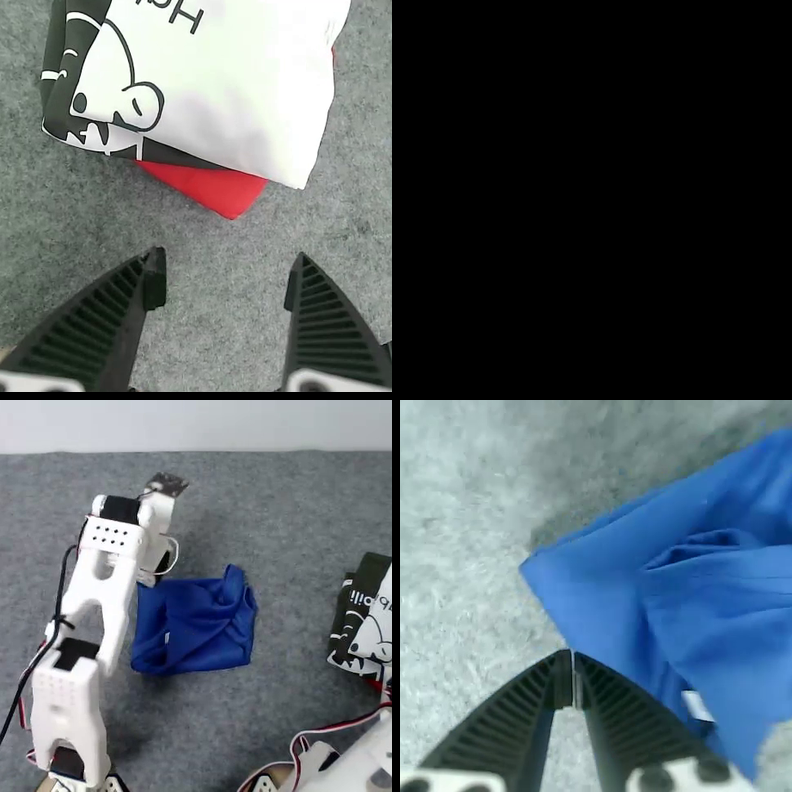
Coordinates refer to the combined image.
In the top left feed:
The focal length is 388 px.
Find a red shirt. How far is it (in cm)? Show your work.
Position in the image: (210, 188)
Edges: (152, 175), (254, 200)
Apparent size = √((254 - 152)² + (200 - 175)²) = 105 px
Physical size ≈ 7.1 cm
Distance from the camera = focal length · physical size / apparent size = 388 · 7.1 / 105 = 26.2 cm
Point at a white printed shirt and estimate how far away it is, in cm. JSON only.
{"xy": [241, 67], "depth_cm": 21.2}
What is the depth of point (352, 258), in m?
0.315
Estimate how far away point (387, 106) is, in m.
0.326
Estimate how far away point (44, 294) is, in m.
0.255
